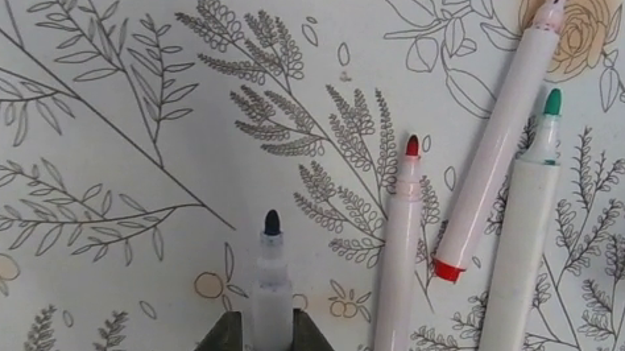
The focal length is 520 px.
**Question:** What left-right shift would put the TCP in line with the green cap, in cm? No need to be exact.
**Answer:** Right: 8 cm

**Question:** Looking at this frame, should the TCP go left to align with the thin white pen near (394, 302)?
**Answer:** No

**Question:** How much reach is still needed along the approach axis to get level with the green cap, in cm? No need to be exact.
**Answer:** Approx. 4 cm

